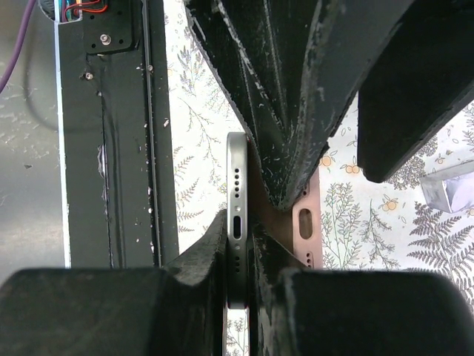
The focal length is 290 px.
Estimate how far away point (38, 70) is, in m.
0.409
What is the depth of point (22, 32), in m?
0.403
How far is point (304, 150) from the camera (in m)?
0.080
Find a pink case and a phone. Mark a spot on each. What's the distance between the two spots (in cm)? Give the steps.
Pink case: pixel (306, 237), depth ≈ 10.9 cm
Phone: pixel (238, 218), depth ≈ 10.5 cm
Offset in the image plane ≈ 2.7 cm
Depth offset = 10.9 − 10.5 = 0.4 cm
Total distance = √(offset in the image plane² + depth offset²) = √(2.7² + 0.4²) = 2.7 cm
